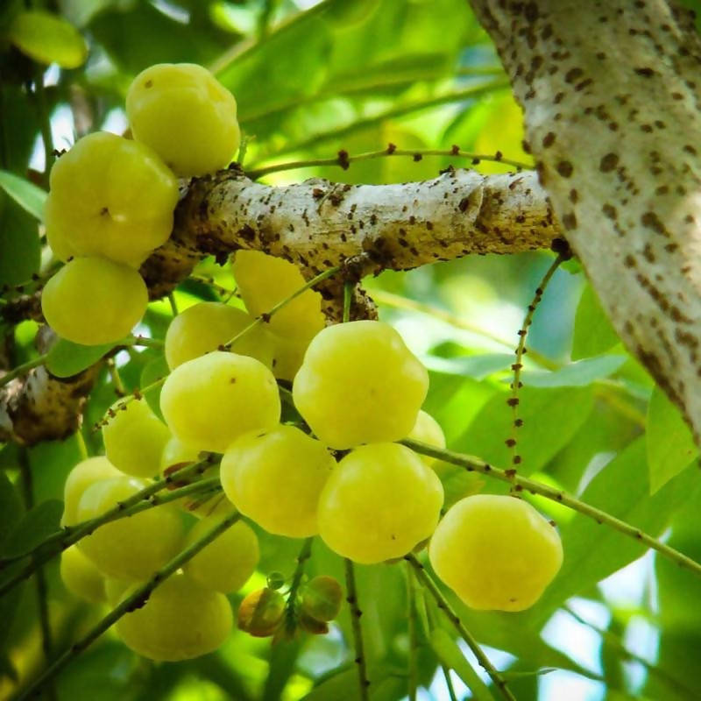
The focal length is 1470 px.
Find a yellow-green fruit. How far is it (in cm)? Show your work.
Pixel: (495, 552)
Edges: (434, 534), (558, 570)
Size in the image = √((558 - 434)² + (570 - 534)²) = 129 px
True size ≈ 2.1 cm
Distance = focal length × true size / size in the image = 1470 × 2.1 / 129 = 23.9 cm
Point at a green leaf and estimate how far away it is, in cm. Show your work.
Pixel: (536, 428)
Edges: (456, 449), (592, 402)
Size in the image = √((592 - 456)² + (449 - 402)²) = 144 px
True size ≈ 3.1 cm
Distance = focal length × true size / size in the image = 1470 × 3.1 / 144 = 31.6 cm
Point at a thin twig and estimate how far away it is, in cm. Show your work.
Pixel: (388, 152)
Edges: (249, 173), (527, 165)
Size in the image = √((527 - 249)² + (173 - 165)²) = 278 px
True size ≈ 5.0 cm
Distance = focal length × true size / size in the image = 1470 × 5.0 / 278 = 26.4 cm
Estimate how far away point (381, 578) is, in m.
0.324
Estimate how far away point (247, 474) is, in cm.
22.7
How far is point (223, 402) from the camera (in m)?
0.232
